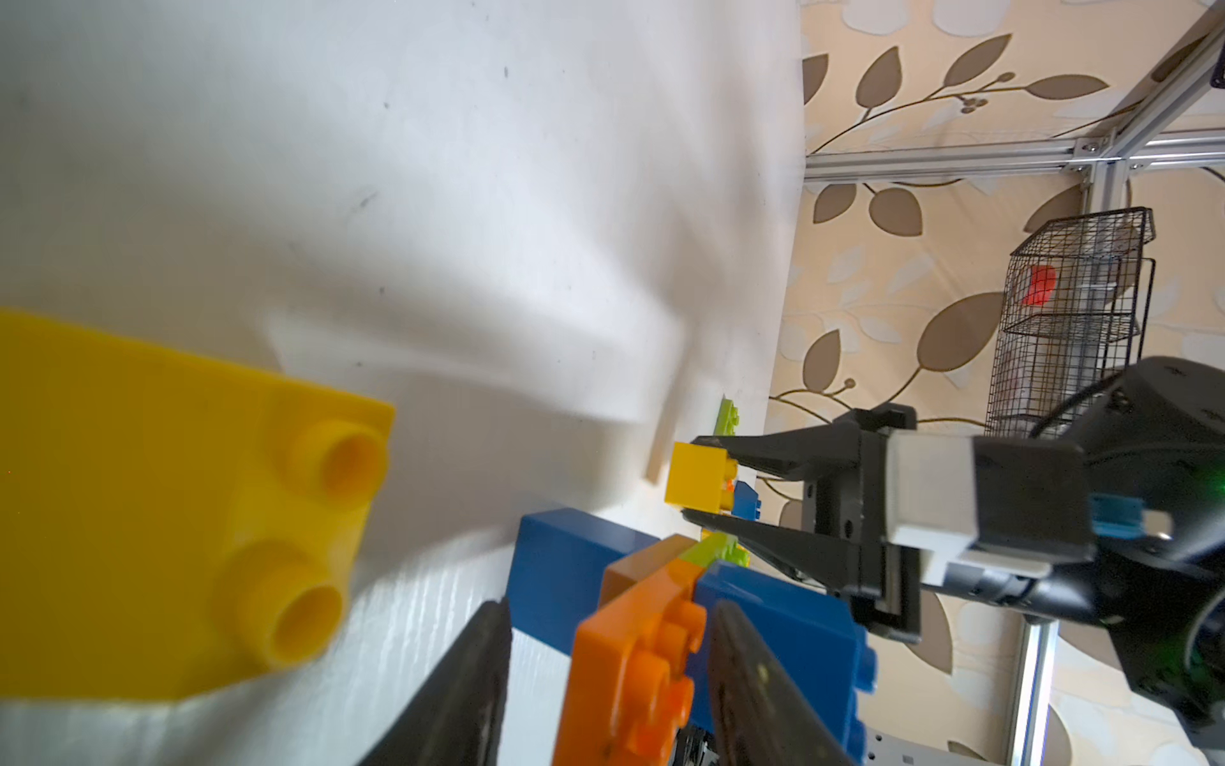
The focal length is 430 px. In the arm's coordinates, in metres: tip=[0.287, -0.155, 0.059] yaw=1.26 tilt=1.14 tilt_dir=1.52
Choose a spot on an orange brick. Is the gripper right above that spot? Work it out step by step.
Orange brick: pixel (630, 670)
Going straight down, the gripper lands at: (611, 623)
Error right in the image ~ -0.018 m (measured in the arm's xy plane; from this camera angle, the point appears right of the landing spot)
Error up in the image ~ 0.010 m (measured in the arm's xy plane; from this camera angle, the point appears below the landing spot)
Image right, in the arm's axes = (cos(yaw), sin(yaw)) = (cos(1.26), sin(1.26)) = (0.306, 0.952)
Image up, in the arm's axes = (-sin(yaw), cos(yaw)) = (-0.952, 0.306)
Move = error right * image right + error up * image up = -0.018 * (0.306, 0.952) + 0.010 * (-0.952, 0.306) = (-0.015, -0.014) m
New position = tip + move = (0.287, -0.155) + (-0.015, -0.014) = (0.272, -0.169) m
Length of the move = sqrt((-0.015)**2 + (-0.014)**2) = 0.021 m
Lined up (within 0.02 m)? 0.021 >= 0.02, so no
